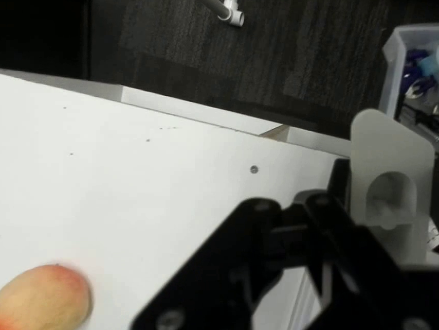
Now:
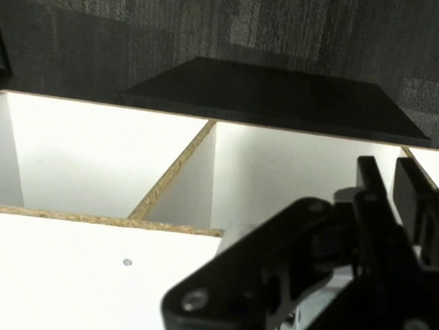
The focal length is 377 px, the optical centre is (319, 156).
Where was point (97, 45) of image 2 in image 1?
[168, 86]
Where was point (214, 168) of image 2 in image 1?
hidden
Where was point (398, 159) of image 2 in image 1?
moved
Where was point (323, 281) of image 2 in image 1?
on the gripper
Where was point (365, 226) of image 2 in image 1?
on the gripper
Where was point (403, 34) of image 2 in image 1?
hidden
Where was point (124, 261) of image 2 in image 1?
[251, 168]
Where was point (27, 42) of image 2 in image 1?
[110, 79]
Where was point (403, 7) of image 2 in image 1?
hidden
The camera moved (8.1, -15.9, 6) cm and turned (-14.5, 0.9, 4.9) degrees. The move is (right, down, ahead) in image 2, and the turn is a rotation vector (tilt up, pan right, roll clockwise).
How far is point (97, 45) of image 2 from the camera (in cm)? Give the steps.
In image 1: (168, 86)
Lens distortion: small
With the camera's turn undone = (168, 86) rotated by (14.5, -0.9, -4.9) degrees = (138, -5)
Shift in y = -5 - 45 = -50 px
Pixels from centre = -5 - 156 = -161 px
Depth = (focal length * move down - pixels from centre * move ahead) / shift = (377 * (-15.9) - (-161) * 6) / (-50) = (-5994.3 - (-966)) / (-50) = -5028.3 / (-50) = 100.6 cm
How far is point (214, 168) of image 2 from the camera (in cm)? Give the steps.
In image 1: hidden, so can't triangulate
Depth: about 58.0 cm
